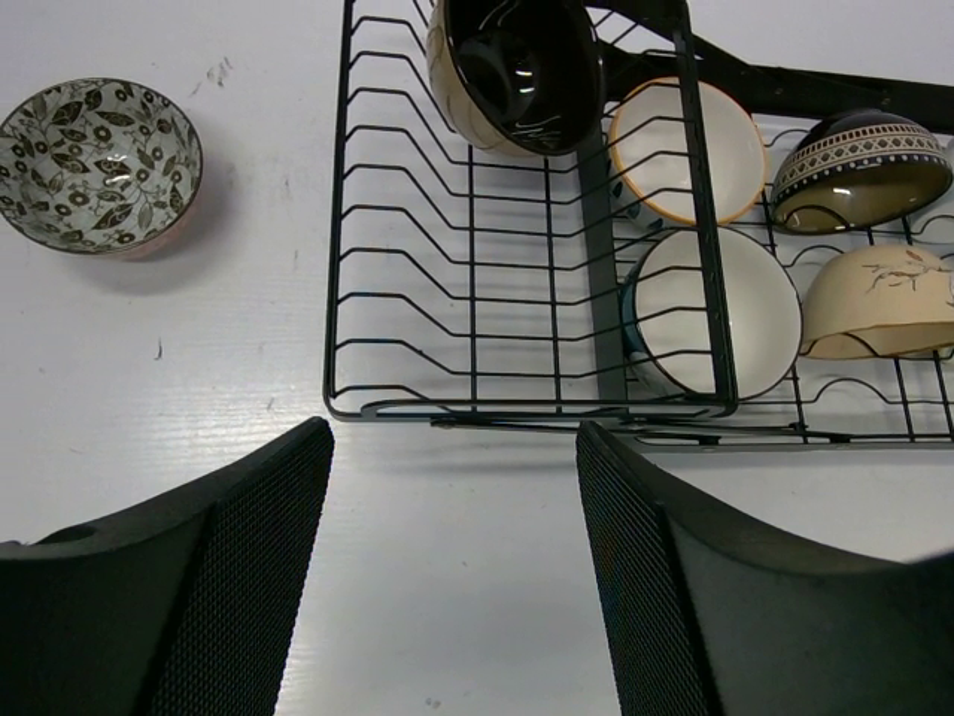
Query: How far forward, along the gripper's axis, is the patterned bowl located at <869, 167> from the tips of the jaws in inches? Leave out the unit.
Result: 10.2
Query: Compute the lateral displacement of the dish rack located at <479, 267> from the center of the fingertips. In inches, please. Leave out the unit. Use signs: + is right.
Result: +0.2
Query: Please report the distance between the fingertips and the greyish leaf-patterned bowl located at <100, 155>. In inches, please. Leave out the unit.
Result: 14.7
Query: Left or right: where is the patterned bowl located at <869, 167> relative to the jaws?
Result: right
